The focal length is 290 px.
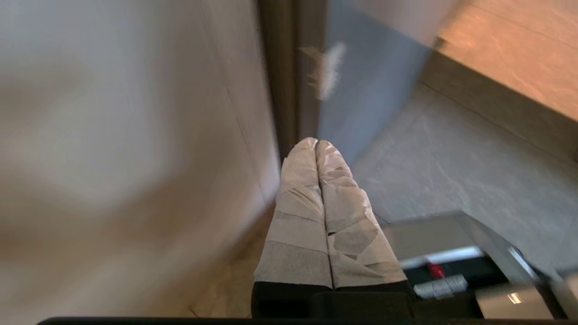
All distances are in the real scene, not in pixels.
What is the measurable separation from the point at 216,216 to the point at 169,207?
7.14 inches

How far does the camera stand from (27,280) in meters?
0.32

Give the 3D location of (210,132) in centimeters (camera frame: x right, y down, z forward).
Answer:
(-11.1, -4.7, 42.9)

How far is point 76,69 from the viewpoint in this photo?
0.763 ft

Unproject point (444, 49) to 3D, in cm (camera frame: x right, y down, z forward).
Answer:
(69.1, -50.7, 128.7)

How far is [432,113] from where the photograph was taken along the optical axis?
115.7 centimetres

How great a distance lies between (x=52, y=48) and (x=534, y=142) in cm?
140.2

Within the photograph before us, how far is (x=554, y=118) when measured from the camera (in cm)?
112.9

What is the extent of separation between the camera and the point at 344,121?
638 mm

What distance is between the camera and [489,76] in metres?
1.22

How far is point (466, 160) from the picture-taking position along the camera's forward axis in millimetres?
1068

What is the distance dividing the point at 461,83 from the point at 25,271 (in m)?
1.42

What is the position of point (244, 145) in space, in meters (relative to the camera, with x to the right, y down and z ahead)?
(-0.077, -0.036, 0.535)

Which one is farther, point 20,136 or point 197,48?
point 197,48

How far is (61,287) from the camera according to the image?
1.230 ft

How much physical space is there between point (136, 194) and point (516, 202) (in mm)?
1166

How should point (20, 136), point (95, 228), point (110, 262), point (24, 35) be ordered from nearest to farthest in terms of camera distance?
point (24, 35)
point (20, 136)
point (95, 228)
point (110, 262)

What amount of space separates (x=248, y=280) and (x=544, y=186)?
1080mm

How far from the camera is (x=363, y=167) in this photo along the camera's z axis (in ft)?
3.51

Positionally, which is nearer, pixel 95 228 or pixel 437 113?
pixel 95 228

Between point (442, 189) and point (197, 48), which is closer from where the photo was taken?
point (197, 48)

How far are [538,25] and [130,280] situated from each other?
1.83m

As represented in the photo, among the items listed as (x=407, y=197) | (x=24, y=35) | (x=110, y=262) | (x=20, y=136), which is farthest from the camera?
(x=407, y=197)
